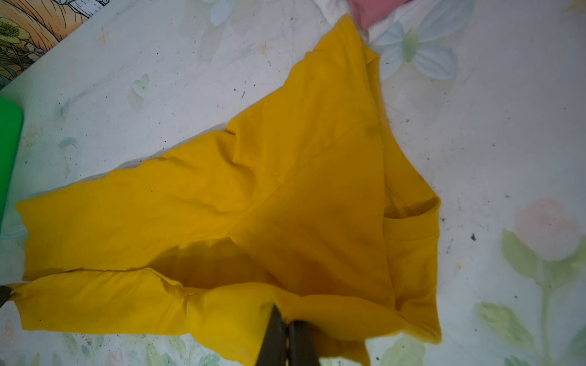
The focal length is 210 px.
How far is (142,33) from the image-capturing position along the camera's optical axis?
0.322 metres

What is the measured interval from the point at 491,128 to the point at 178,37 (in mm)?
392

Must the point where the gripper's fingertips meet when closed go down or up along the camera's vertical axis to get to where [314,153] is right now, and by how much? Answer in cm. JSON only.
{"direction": "up", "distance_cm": 9.1}

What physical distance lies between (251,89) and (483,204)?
0.873 feet

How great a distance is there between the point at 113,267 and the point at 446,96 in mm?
464

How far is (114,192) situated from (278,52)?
0.298 metres

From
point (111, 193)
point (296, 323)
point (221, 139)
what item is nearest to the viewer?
point (296, 323)

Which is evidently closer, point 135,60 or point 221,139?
point 221,139

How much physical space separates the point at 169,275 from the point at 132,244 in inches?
3.12

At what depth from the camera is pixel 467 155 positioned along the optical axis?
0.608 ft

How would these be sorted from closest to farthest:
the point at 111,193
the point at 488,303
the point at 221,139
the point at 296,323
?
the point at 296,323
the point at 488,303
the point at 221,139
the point at 111,193

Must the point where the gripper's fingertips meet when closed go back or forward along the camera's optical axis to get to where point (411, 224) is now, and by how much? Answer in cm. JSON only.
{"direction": "forward", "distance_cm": 8.6}

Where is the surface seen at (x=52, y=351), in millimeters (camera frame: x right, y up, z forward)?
(-396, -247, 343)

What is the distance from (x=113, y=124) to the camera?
0.330m

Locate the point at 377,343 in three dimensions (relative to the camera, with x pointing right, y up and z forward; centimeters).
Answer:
(8.8, -13.5, 19.8)

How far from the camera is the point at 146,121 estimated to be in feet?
1.012

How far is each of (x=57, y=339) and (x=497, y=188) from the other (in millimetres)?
634

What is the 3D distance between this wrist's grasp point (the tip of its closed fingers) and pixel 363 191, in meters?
0.142

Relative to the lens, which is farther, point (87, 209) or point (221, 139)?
point (87, 209)

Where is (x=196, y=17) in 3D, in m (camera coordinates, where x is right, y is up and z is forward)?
(-0.129, 0.234, 0.291)

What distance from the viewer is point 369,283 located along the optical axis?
0.616ft

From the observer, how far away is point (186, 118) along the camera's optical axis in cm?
28.6

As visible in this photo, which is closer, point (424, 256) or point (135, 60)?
point (424, 256)

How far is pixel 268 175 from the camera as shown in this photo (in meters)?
0.235

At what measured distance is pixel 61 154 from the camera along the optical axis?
0.367 m

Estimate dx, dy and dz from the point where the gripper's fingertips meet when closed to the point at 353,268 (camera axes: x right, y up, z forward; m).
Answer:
(0.063, -0.015, 0.099)

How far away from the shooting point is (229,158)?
9.53 inches
